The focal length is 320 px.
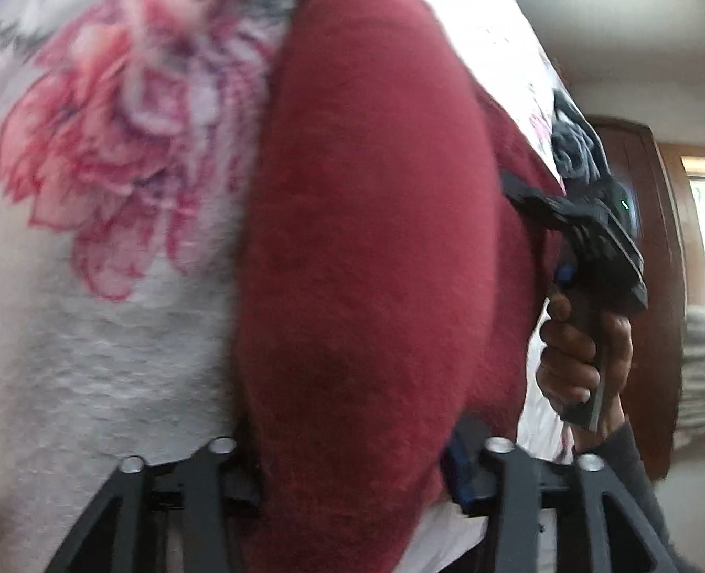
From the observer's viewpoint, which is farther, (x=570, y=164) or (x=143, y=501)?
(x=570, y=164)

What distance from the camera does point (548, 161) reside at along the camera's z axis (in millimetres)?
543

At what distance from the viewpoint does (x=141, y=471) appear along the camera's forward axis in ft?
0.19

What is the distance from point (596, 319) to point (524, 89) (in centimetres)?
55.6

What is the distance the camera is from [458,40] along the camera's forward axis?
0.27 m

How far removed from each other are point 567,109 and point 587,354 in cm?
103.3

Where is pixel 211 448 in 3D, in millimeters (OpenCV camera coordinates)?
(-38, 42, 71)

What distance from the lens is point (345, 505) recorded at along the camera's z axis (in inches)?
2.61

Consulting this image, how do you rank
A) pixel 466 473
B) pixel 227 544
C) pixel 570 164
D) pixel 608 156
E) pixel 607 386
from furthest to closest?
pixel 608 156 > pixel 570 164 > pixel 607 386 > pixel 466 473 > pixel 227 544

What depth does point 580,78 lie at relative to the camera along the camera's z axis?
1.32 metres

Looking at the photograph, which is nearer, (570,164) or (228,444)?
(228,444)

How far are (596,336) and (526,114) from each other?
0.48m

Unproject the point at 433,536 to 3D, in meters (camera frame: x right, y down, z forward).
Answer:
(0.063, 0.196, 0.191)

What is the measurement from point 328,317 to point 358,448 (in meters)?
0.03

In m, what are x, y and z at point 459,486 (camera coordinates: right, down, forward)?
(0.026, 0.049, 0.065)

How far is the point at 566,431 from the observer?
2.134 ft

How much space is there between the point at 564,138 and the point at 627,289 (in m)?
0.68

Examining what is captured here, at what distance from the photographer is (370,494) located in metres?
0.07

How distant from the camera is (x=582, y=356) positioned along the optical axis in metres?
0.19

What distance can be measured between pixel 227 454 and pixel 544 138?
0.77 metres

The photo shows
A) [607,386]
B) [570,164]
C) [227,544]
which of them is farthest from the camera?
[570,164]

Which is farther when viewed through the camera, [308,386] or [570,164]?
[570,164]

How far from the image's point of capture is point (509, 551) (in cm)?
3.6
